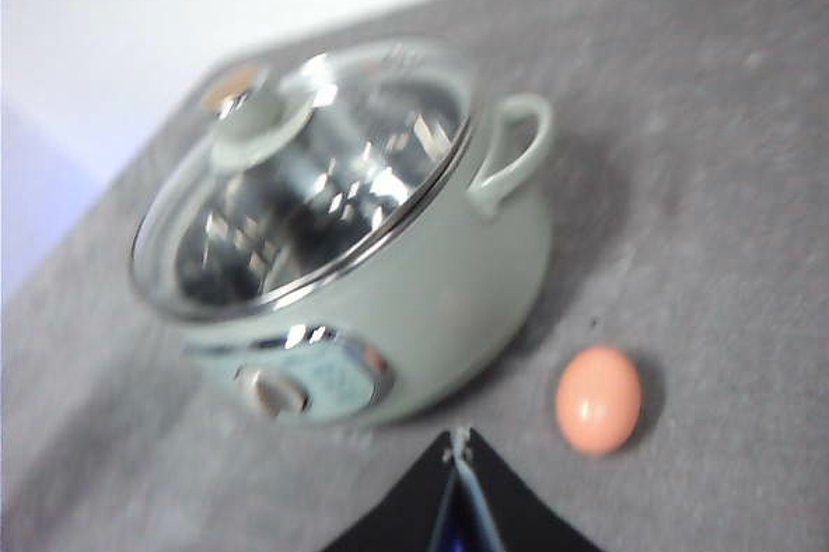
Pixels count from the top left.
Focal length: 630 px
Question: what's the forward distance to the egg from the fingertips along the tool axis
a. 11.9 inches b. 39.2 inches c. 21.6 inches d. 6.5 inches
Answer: d. 6.5 inches

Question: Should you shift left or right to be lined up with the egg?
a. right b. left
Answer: a. right

